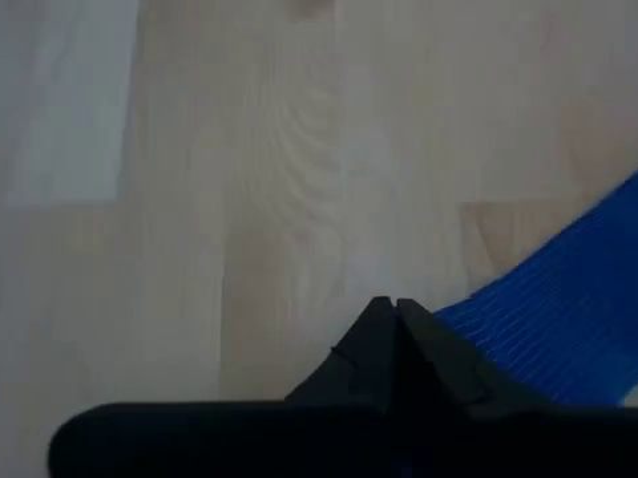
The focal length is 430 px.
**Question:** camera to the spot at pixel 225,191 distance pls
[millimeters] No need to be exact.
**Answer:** Around 165 mm.

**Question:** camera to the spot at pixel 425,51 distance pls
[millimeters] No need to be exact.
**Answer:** Around 174 mm.

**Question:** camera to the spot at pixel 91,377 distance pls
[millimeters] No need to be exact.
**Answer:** Around 151 mm.

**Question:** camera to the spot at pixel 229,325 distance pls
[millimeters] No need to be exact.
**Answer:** Around 151 mm.

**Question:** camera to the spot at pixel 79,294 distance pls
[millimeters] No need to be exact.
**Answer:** Around 160 mm.

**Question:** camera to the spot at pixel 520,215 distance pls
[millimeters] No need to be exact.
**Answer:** Around 150 mm.

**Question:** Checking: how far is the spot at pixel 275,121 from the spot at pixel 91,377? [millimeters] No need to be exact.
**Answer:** Around 113 mm.

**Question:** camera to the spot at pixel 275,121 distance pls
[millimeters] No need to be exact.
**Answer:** Around 172 mm.

